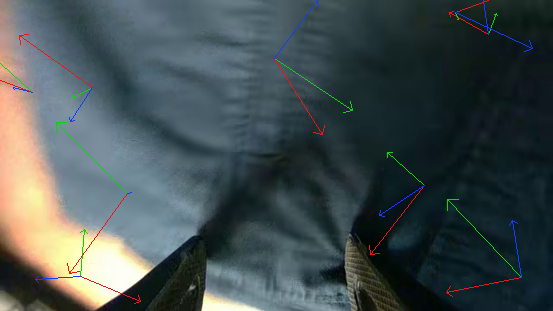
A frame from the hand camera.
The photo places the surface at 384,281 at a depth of 2.5 in.
